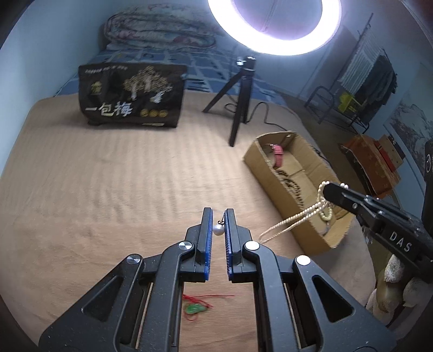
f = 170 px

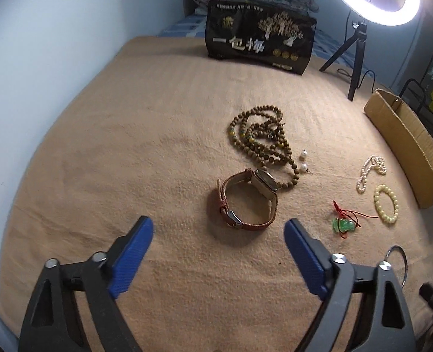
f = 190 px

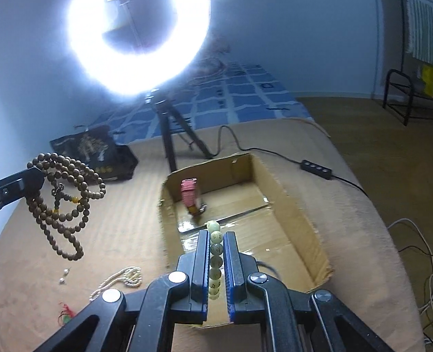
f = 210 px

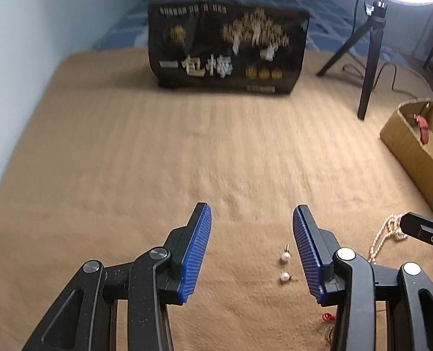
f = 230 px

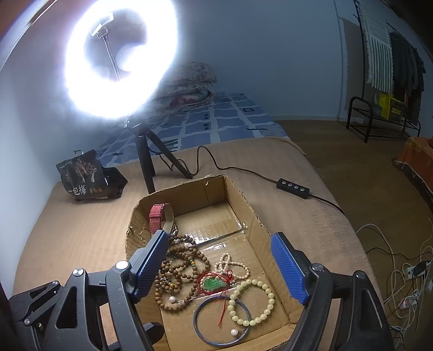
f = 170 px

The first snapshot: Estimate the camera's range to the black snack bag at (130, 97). around 27.8cm
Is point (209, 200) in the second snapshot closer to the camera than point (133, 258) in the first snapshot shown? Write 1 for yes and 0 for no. 0
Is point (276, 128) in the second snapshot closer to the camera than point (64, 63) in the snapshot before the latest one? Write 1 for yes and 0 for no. 1
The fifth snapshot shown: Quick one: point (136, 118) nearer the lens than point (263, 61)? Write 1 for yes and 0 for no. 1
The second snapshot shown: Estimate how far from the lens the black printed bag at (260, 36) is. around 30.4cm
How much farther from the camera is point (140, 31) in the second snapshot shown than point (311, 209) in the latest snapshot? 17.1cm
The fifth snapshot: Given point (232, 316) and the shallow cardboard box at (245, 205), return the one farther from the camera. the shallow cardboard box at (245, 205)
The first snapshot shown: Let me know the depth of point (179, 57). around 72.4cm
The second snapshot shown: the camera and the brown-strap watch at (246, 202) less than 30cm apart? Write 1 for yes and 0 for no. 1
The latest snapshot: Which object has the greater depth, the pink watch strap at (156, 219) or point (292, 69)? point (292, 69)
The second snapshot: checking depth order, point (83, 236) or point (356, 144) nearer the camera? point (83, 236)
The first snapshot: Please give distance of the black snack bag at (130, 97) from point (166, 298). around 34.0cm
